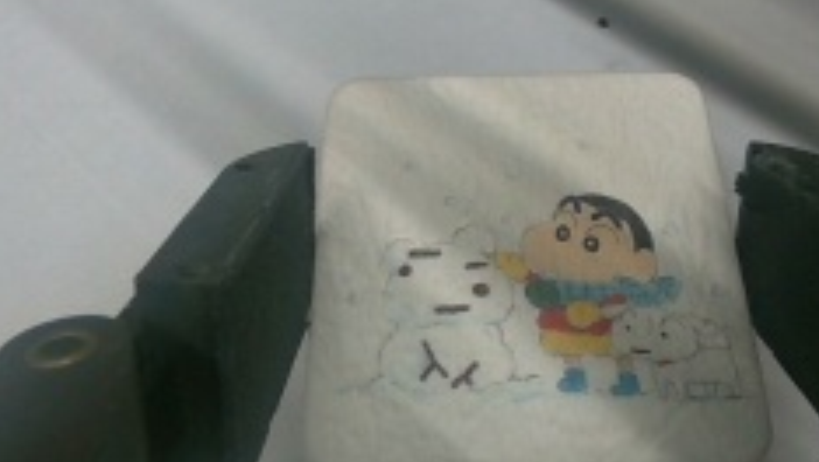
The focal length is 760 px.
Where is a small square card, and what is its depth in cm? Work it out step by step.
Pixel: (533, 330)
Edge pixels: (316, 280), (736, 272)
Apparent size = √((736 - 316)² + (280 - 272)²) = 420 px
Real size ≈ 4.8 cm
Distance = focal length · real size / apparent size = 760 · 4.8 / 420 = 8.7 cm
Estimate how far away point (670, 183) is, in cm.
9.1
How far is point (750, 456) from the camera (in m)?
0.08
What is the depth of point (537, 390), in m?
0.08
